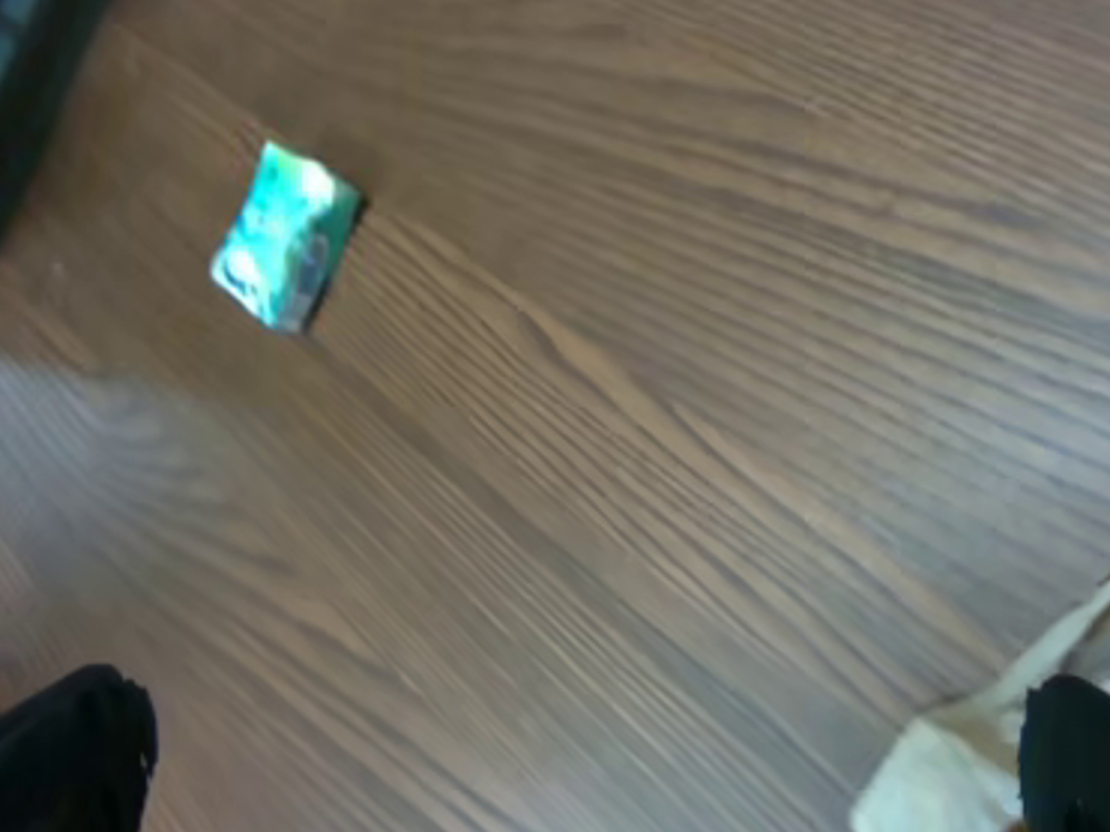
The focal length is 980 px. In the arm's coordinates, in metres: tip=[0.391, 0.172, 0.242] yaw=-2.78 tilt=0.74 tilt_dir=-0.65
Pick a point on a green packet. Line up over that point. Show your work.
Green packet: pixel (285, 246)
Going straight down, the gripper lands at: (942, 602)
Gap right in the image ≈ -0.271 m
Gap up in the image ≈ 0.148 m
Image right, in the arm's axes = (cos(yaw), sin(yaw)) = (cos(-2.78), sin(-2.78)) = (-0.935, -0.354)
Image up, in the arm's axes = (-sin(yaw), cos(yaw)) = (0.354, -0.935)
Move = gap right × image right + gap up × image up = -0.271 × (-0.935, -0.354) + 0.148 × (0.354, -0.935) = (0.306, -0.042) m
Goal = tip + move = (0.391, 0.172) + (0.306, -0.042) = (0.697, 0.130) m
Distance to move = √(0.306² + (-0.042)²) = 0.309 m
Lined up before the move (within 0.02 m)? 0.309 ≥ 0.02, so no
